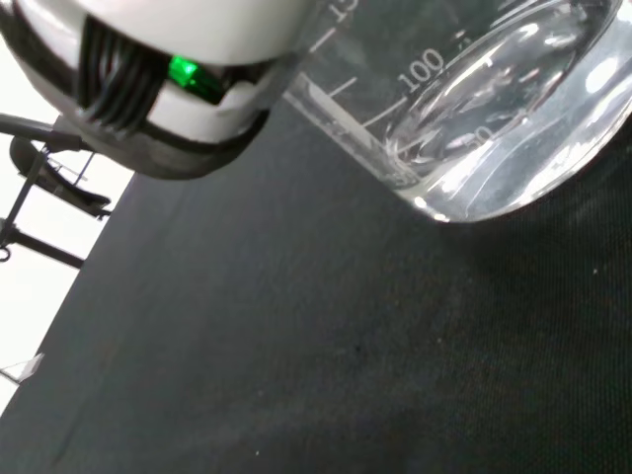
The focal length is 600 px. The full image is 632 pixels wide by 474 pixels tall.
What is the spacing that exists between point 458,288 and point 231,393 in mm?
93

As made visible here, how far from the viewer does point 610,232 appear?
0.110 meters

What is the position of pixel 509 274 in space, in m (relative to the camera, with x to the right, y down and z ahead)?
(0.039, 0.007, 0.124)

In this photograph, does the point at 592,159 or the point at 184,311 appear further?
the point at 184,311

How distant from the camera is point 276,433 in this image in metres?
0.161

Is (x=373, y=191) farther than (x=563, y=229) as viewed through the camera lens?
Yes

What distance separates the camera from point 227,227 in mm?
288

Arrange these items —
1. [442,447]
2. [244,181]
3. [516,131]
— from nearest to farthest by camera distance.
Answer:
[442,447] < [516,131] < [244,181]

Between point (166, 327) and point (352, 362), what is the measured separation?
0.499 ft

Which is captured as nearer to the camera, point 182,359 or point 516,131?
point 516,131

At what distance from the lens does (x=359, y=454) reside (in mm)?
132

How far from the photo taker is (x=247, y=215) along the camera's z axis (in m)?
0.274

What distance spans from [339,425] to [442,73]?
85 mm

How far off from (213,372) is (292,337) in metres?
0.046

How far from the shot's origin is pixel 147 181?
54.3cm

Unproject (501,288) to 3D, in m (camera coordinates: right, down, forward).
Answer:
(0.037, 0.010, 0.124)

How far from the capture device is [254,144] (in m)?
0.328

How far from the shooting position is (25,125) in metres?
0.589

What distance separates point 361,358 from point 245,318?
7.7 cm

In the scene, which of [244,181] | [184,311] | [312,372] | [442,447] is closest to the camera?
[442,447]

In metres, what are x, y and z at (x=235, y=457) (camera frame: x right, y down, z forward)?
(-0.023, 0.062, 0.172)

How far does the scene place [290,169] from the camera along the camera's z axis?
0.856 ft
